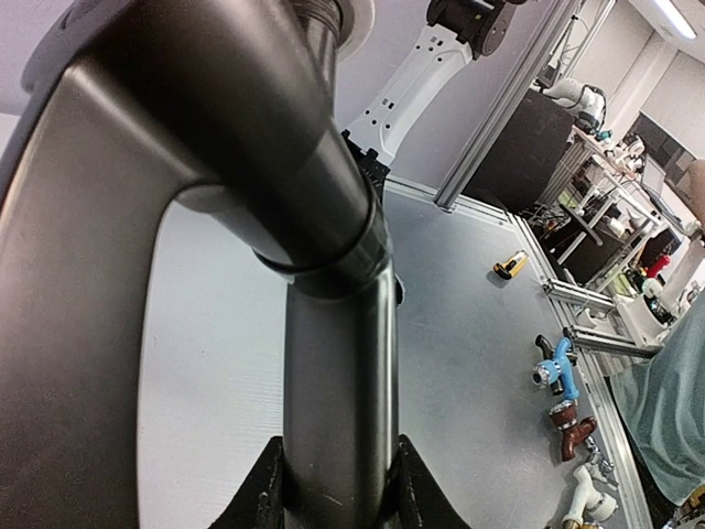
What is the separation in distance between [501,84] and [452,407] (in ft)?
1.80

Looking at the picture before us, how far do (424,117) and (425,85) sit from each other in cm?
23.8

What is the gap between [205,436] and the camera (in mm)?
312

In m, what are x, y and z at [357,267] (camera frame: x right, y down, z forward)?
(0.003, 0.002, 0.078)

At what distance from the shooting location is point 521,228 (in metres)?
0.86

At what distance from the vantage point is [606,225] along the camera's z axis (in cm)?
222.3

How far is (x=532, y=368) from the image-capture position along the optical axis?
526 mm

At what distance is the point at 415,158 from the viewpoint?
71.2cm

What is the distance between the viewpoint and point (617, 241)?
2183 mm

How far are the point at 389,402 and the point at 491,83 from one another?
67.2cm

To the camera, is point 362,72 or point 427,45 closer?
point 427,45

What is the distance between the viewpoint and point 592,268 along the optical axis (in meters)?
1.86

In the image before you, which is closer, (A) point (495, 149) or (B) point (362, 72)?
(B) point (362, 72)

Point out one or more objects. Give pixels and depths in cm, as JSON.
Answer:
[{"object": "blue fitting", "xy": [560, 369], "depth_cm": 48.6}, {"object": "pipe", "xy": [331, 364], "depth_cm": 7.7}]

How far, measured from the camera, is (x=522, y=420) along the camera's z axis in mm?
447

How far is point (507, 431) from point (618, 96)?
509.4 centimetres

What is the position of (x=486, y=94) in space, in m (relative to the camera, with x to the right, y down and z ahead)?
(0.263, -0.299, 0.609)

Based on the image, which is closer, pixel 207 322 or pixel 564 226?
pixel 207 322
